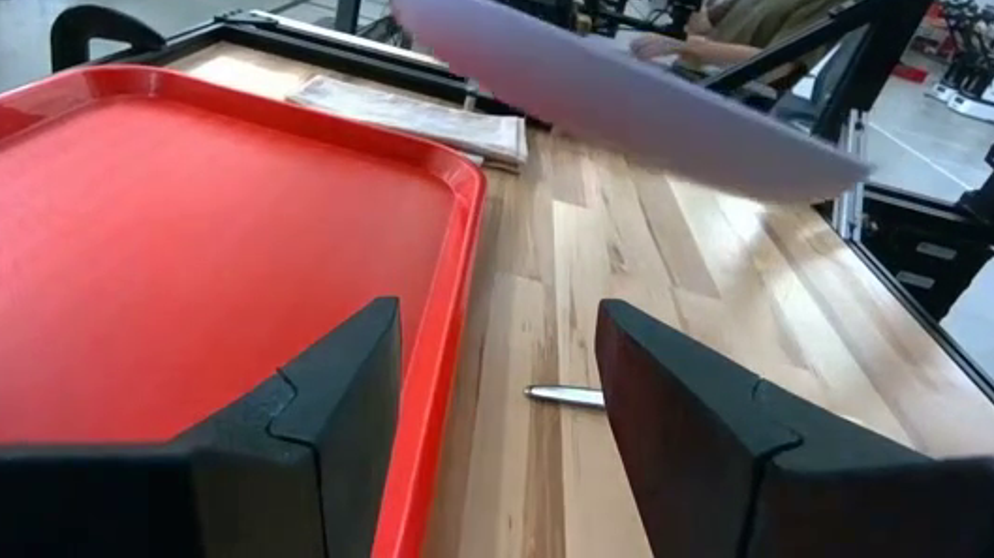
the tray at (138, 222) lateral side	left
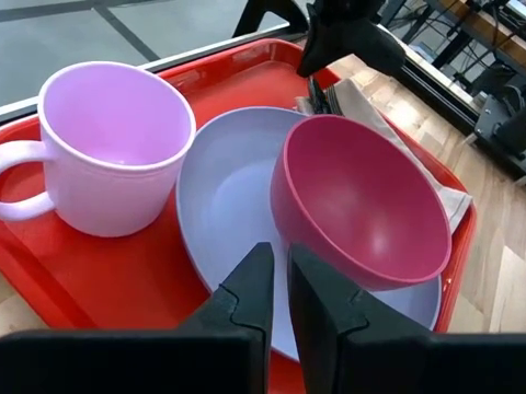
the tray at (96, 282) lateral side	left
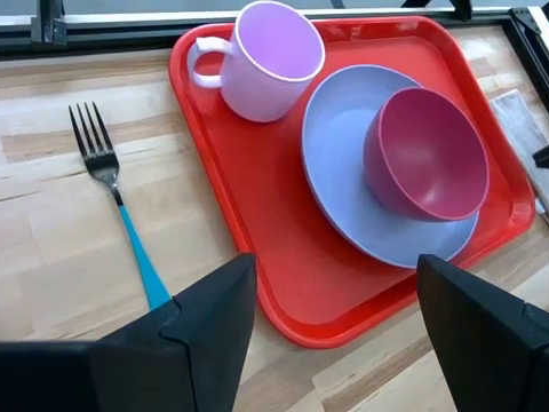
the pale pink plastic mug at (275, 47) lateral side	left
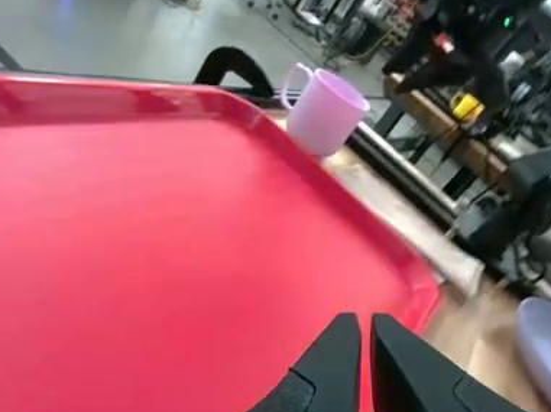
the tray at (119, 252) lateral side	left
